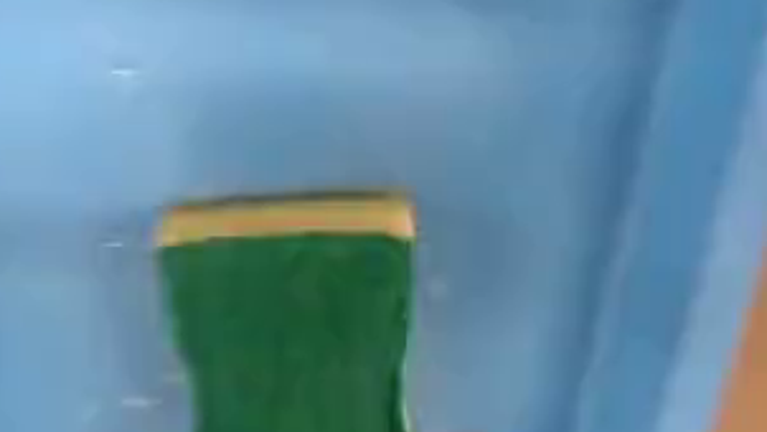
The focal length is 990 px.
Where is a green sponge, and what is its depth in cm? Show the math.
Location: (285, 290)
Edges: (191, 374), (400, 374)
Span in the image = 400 - 191 = 209 px
Physical span ≈ 5.8 cm
Depth = focal length × physical span / span in the image = 990 × 5.8 / 209 = 27.5 cm
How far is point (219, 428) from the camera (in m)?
0.282
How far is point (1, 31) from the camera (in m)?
0.270
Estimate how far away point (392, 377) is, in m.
0.274
